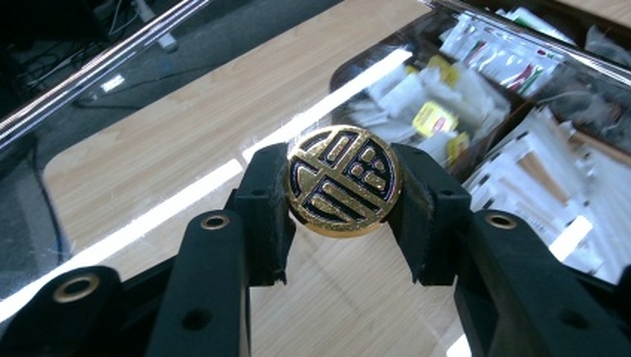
(1) Out of the spot at 454,67 and the spot at 628,214, which one is the farther away?
Solution: The spot at 454,67.
(2) Give me the depth of the spot at 256,36. A rough figure will do.
Solution: About 152 cm.
(3) Please compute the straight-line distance between the spot at 454,67 and the spot at 628,214. A rough figure will do.
Solution: About 16 cm.
(4) Let me know the depth of the spot at 55,125. A rough figure will do.
Solution: About 130 cm.
(5) distance camera the spot at 481,101
A rough figure will do.
Solution: About 27 cm.
(6) Give the depth of the spot at 389,271 relative to the camera. A rough figure will do.
Solution: About 24 cm.
(7) how far between the spot at 55,125 and the spot at 481,101
A rough figure will do.
Solution: About 158 cm.
